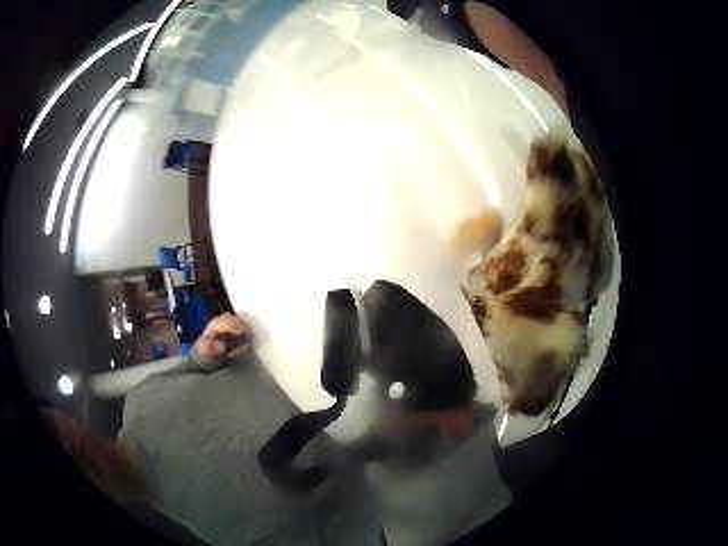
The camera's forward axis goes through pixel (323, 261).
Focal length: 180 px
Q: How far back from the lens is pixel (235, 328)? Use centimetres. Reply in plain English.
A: Pixel (235, 328) is at a depth of 21.9cm.
